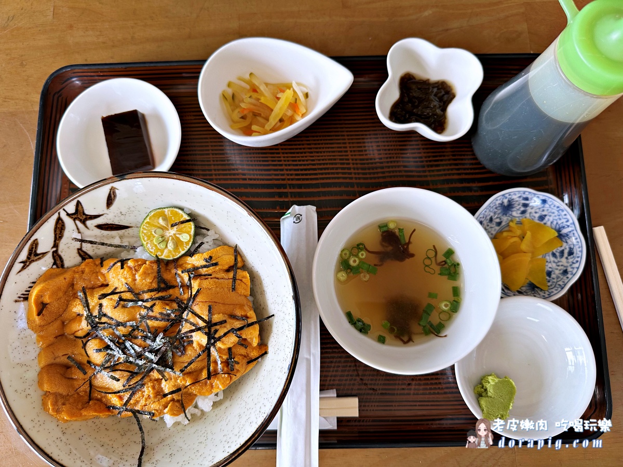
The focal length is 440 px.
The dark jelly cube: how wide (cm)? 3.2 centimeters
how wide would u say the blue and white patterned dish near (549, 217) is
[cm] 8.3 centimeters
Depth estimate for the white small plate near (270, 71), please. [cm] 34.3 centimeters
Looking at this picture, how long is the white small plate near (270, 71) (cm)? 11.6 centimeters
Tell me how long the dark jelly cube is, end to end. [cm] 4.5 centimeters
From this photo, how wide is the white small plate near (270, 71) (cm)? 8.0 centimeters
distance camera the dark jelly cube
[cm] 33.1 centimeters
